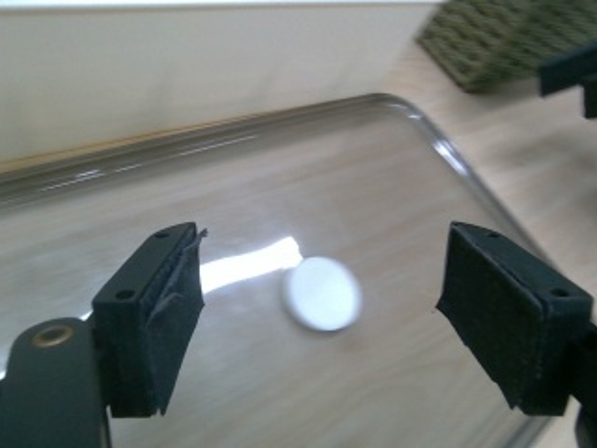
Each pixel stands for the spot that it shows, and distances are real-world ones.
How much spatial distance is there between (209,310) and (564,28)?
0.378m

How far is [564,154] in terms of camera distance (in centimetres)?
34.6

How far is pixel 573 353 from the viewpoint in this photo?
0.227ft

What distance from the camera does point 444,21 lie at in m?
0.336

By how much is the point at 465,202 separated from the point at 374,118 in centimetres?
8.1

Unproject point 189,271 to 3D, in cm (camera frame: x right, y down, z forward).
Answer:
(-2.5, 1.1, 9.2)

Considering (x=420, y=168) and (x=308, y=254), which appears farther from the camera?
(x=420, y=168)

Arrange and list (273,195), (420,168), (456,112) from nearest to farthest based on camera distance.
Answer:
1. (273,195)
2. (420,168)
3. (456,112)

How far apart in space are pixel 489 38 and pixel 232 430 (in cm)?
32.2

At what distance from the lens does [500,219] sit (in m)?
0.267

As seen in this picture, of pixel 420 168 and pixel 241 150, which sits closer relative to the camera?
pixel 241 150

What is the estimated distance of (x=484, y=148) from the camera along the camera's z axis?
0.307 meters

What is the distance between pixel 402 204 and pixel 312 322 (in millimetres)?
102

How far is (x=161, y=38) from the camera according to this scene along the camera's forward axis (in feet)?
0.494

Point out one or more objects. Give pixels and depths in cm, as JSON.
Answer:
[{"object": "lid", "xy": [168, 215], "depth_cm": 18.2}, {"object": "knob", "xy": [321, 292], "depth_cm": 18.4}]

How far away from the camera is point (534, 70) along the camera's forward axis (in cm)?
38.8

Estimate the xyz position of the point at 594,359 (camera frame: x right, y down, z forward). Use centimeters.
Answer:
(4.7, 2.2, 6.6)

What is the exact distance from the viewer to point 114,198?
17.6cm
